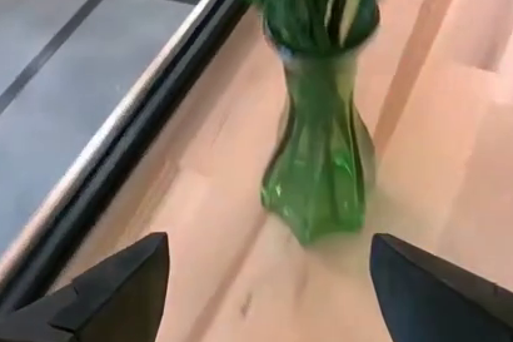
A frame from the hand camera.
I need the offset from my fingertips to the green vase @ 317,155 along my own left/right, up/down and forward/back axes.
[1] left 23 mm, up 8 mm, forward 69 mm
[2] right 23 mm, up 8 mm, forward 69 mm
=> 2
